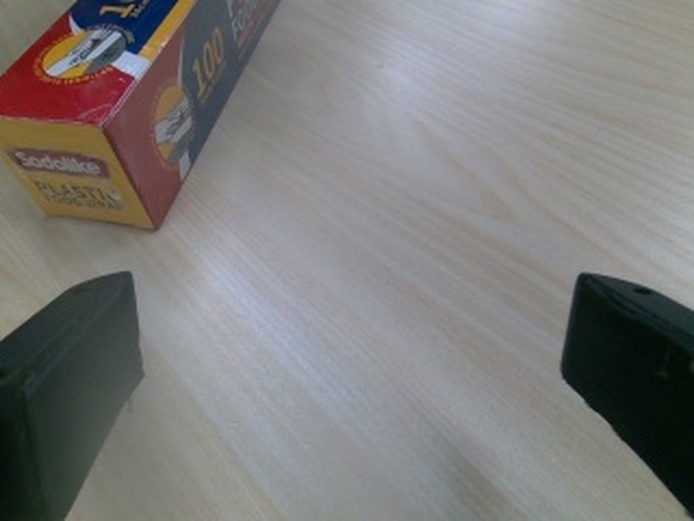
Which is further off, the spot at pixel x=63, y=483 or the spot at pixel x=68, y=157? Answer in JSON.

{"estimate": "spot at pixel x=68, y=157"}

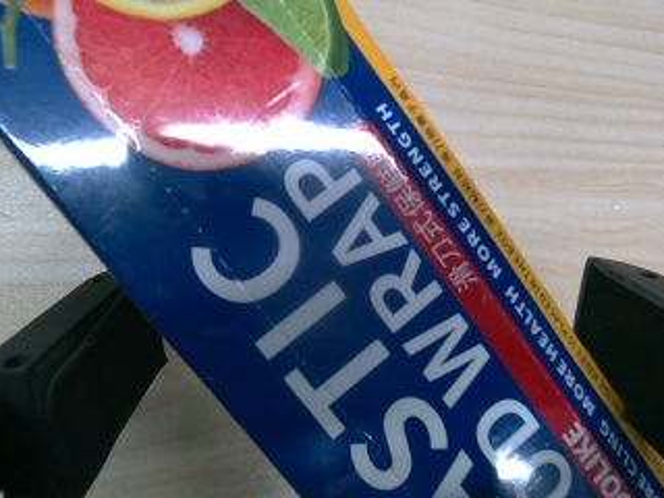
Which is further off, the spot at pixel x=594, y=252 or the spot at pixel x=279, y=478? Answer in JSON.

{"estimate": "spot at pixel x=594, y=252"}

